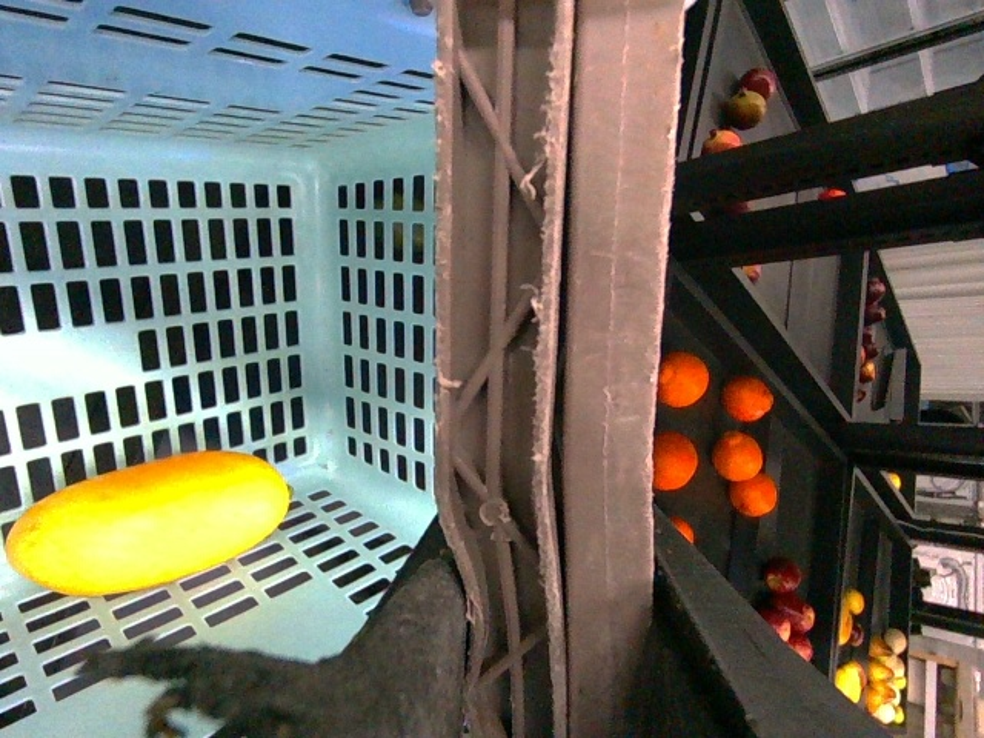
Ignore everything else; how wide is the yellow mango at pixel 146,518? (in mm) 57 mm.
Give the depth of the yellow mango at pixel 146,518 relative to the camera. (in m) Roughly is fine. 0.28 m.
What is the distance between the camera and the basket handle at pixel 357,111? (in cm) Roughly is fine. 26 cm.
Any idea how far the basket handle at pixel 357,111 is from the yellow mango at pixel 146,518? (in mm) 205 mm.
